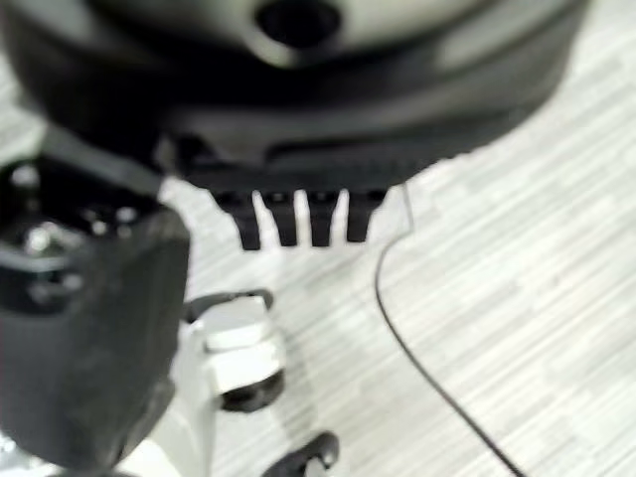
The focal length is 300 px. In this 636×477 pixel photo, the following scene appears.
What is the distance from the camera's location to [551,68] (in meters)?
0.046

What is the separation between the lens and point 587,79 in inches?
26.45

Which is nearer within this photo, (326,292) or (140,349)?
(140,349)

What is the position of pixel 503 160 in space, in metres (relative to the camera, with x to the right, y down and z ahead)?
(0.418, -0.194, 0.662)

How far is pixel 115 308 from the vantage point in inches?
4.05

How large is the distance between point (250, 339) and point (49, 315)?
246 millimetres

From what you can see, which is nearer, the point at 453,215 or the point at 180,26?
the point at 180,26

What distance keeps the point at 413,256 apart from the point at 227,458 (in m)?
0.597

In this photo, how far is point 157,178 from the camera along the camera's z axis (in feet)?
0.298

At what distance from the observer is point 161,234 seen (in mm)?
105

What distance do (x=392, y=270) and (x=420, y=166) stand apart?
60.3cm

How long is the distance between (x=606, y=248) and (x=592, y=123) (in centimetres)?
28.3

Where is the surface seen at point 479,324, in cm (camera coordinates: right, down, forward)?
(35.9, 16.8, 65.1)

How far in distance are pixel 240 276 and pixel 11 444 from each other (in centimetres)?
50.0

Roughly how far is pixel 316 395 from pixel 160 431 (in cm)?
51.3

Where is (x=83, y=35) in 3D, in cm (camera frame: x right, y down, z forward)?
(-3.4, -3.1, 4.3)

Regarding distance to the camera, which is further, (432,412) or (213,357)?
(432,412)

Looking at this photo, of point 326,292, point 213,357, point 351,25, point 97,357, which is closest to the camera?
point 351,25

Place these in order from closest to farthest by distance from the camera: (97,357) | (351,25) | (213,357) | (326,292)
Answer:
(351,25)
(97,357)
(213,357)
(326,292)

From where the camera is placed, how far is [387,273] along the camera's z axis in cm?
65.0

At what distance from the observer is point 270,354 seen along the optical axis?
1.072ft

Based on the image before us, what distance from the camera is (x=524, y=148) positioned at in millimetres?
663

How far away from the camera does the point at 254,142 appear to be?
0.198 feet
